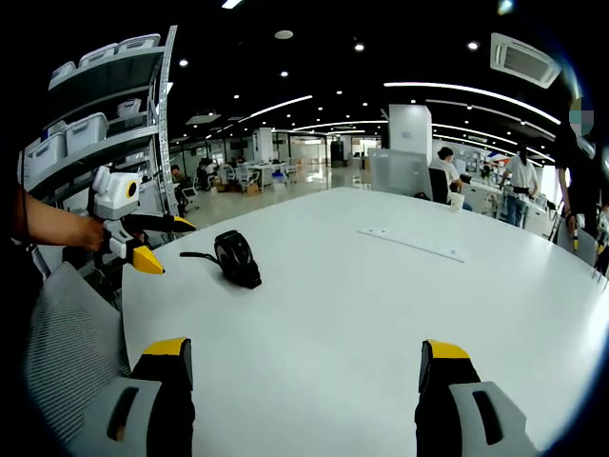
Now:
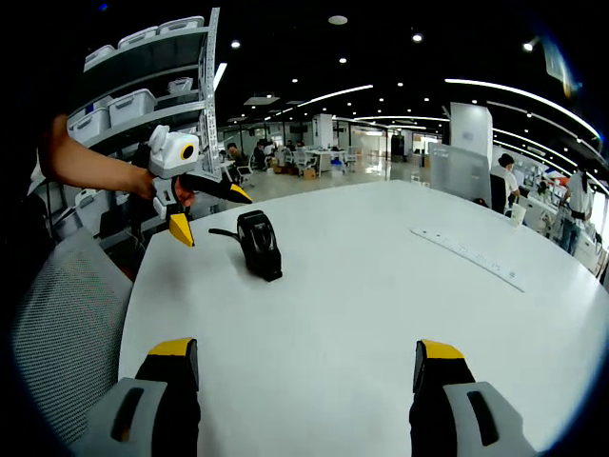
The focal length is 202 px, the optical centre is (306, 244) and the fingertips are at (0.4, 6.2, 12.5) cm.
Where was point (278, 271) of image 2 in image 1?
[258, 278]
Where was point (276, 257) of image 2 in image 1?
[254, 268]
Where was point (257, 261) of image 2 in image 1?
[238, 273]
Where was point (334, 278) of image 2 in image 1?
[305, 279]
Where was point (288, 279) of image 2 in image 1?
[267, 287]
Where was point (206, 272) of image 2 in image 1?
[191, 290]
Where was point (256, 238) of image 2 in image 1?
[237, 254]
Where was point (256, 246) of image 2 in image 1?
[237, 260]
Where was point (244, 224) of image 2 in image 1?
[223, 243]
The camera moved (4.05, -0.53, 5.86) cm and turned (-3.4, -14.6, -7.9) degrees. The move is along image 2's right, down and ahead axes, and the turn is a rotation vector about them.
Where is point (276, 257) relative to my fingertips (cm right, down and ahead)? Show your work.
Same point in image 1: (254, 268)
Lens distortion: small
With the camera's turn undone = (254, 268) rotated by (3.4, 14.6, 7.9) degrees = (305, 252)
Disparity in x = 305 − 276 = 29 px
Pixels from centre = 305 − 306 = -1 px
Depth = (focal length × move right − pixels from centre × move ahead) ÷ disparity = (202 × 4.05 − (-1) × 5.86) ÷ 29 = (818.1 − (-5.86)) ÷ 29 = 823.96 ÷ 29 = 28.4 cm
Right of the camera = (x − centre x) × depth ÷ focal length = (276 − 306) × 28.4 ÷ 202 = -4.2 cm
Down from the camera = (y − centre y) × depth ÷ focal length = (257 − 244) × 28.4 ÷ 202 = 1.8 cm
Offset = (right, down, depth) − fingertips = (-4.2, 1.8, 28.4) − (0.4, 6.2, 12.5) = (-4.6, -4.4, 15.9) cm
Would closing now pinch that exact spot? no
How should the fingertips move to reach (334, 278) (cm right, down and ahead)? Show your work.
Same point in image 1: (305, 279)
Lens distortion: small
With the camera's turn undone = (305, 279) rotated by (3.4, 14.6, 7.9) degrees = (353, 271)
Disparity in x = 353 − 334 = 19 px
Pixels from centre = 353 − 306 = 47 px
Depth = (focal length × move right − pixels from centre × move ahead) ÷ disparity = (202 × 4.05 − 47 × 5.86) ÷ 19 = (818.1 − 275.42) ÷ 19 = 542.68 ÷ 19 = 28.6 cm
Right of the camera ≈ 4.0 cm
Down from the camera ≈ 5.0 cm
Offset = (right, down, depth) − fingertips = (4.0, 5.0, 28.6) − (0.4, 6.2, 12.5) = (3.6, -1.2, 16.1) cm
Would closing now pinch that exact spot? no
